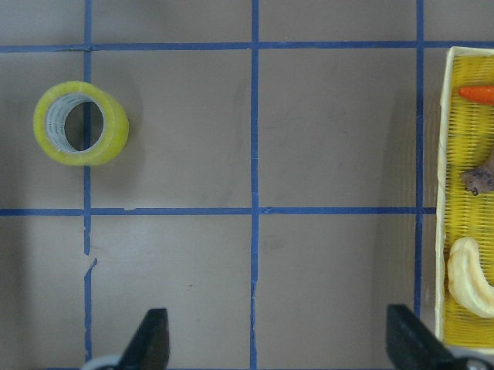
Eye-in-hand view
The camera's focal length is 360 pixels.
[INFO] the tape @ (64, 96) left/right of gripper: Left.
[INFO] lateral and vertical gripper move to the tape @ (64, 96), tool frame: Left 25.7 centimeters, then up 14.6 centimeters.
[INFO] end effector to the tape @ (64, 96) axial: 32.8 centimeters.
